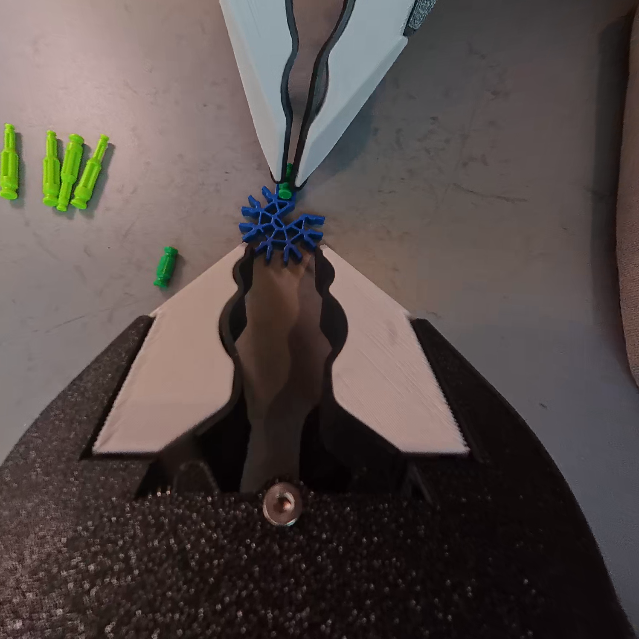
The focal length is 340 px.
So is the green rod at pixel [284, 192] further from the camera than 2.4 inches, would you say?
[A] Yes
[B] No
Answer: [A] Yes
What's the distance to the blue snowflake-shaped connector at pixel [280, 226] from the camera position?
[A] 3 inches
[B] 6 inches
Answer: [B] 6 inches
How much farther off is the grey table at pixel [57, 31] than the point at [167, 344]?
[A] 1 inch
[B] 2 inches
[C] 4 inches
[D] 3 inches
Answer: [D] 3 inches
From where this photo was taken, how far away is the point at [585, 215]?
[A] 7 inches
[B] 2 inches
[C] 4 inches
Answer: [A] 7 inches
I need to know: is the point at [92, 45] nearer the camera than the point at [33, 315] is?
[A] Yes
[B] No
Answer: [B] No
Is the point at [423, 481] farther from the camera than the point at [42, 137]?
[A] No
[B] Yes
Answer: [A] No
Checking: how far is the point at [146, 71] from my camera right now?
[A] 13 inches
[B] 4 inches
[C] 9 inches
[D] 6 inches
Answer: [D] 6 inches
